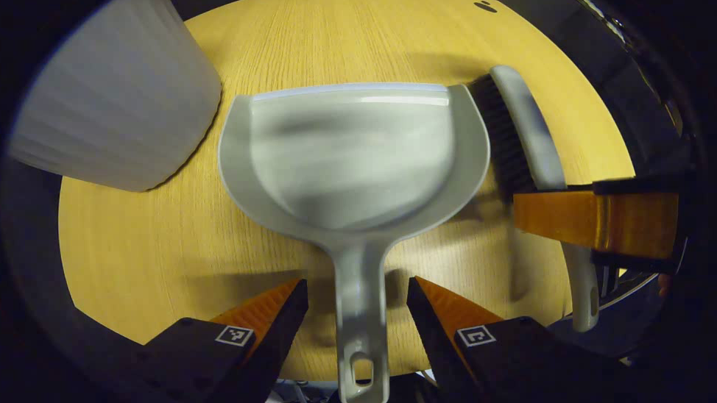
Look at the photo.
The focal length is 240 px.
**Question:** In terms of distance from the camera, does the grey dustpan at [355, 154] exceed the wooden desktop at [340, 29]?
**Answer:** no

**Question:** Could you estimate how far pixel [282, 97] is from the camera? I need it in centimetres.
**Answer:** Its depth is about 17 centimetres.

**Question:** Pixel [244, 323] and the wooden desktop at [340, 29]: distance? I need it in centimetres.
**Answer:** Around 33 centimetres.

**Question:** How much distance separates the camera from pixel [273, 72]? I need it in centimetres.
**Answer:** Pixel [273, 72] sits about 20 centimetres away.

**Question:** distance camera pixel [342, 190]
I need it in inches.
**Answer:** About 7 inches.

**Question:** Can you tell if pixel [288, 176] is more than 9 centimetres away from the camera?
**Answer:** yes

